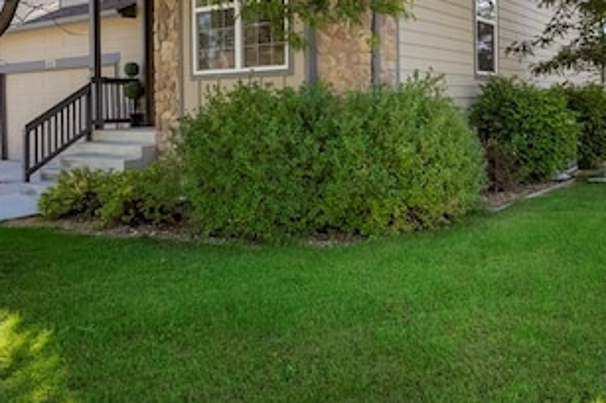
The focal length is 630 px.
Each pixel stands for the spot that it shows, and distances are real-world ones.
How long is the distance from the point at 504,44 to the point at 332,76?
14.1 feet

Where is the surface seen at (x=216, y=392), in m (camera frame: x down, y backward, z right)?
(0.96, -3.52, -0.42)

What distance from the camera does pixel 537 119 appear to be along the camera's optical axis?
9.25 meters

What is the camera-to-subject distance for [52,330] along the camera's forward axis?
4.61 meters

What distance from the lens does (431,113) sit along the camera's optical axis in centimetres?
687

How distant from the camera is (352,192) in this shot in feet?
21.5

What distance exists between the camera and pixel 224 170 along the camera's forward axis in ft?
22.8

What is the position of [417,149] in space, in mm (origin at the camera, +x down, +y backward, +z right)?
(-568, -6648, 1243)

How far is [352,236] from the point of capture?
6838mm

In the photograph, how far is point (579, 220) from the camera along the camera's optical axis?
6.74 m

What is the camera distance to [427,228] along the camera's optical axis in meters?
6.82

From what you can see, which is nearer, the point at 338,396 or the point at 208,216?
the point at 338,396

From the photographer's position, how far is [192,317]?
4.65 metres

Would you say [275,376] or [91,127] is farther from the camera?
[91,127]

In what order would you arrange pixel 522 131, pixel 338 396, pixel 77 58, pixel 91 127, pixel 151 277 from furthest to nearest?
pixel 77 58, pixel 91 127, pixel 522 131, pixel 151 277, pixel 338 396

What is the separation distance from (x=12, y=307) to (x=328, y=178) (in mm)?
2989

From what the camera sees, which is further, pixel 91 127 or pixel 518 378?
pixel 91 127

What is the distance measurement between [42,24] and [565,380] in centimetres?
1524

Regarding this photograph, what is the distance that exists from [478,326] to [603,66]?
21.9ft

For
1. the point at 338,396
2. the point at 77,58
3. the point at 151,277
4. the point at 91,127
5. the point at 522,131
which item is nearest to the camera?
the point at 338,396

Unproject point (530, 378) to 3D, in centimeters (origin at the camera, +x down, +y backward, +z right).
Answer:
(93, -336, 121)

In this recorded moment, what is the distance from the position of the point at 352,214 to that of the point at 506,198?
9.78 feet

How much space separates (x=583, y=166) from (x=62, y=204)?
8.85 metres
